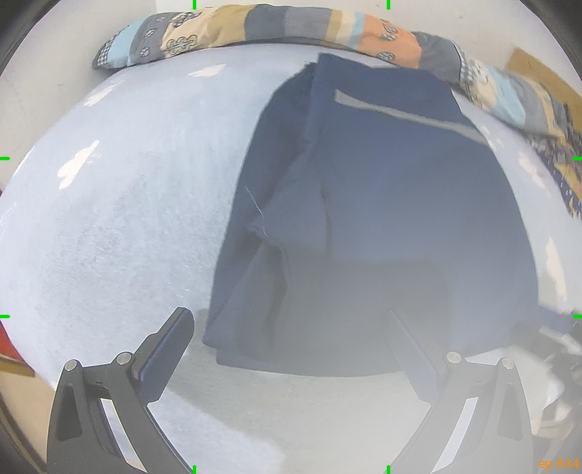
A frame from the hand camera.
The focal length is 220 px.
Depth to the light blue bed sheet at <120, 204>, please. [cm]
Approx. 15.9 cm.

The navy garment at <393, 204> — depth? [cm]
Approx. 13.3 cm.

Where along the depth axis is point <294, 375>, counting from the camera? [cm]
Approx. 11.2 cm.

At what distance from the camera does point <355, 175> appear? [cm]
Approx. 13.9 cm.

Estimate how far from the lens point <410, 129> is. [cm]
Approx. 15.6 cm.

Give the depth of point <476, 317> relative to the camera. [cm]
Approx. 10.8 cm.

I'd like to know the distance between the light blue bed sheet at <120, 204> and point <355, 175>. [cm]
Approx. 19.8 cm.

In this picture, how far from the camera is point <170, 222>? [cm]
Approx. 15.1 cm.

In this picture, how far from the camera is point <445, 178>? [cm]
Approx. 14.2 cm.

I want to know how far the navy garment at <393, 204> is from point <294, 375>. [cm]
Approx. 12.1 cm.

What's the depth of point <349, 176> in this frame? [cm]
Approx. 13.8 cm.

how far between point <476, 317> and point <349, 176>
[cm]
Approx. 13.3 cm.

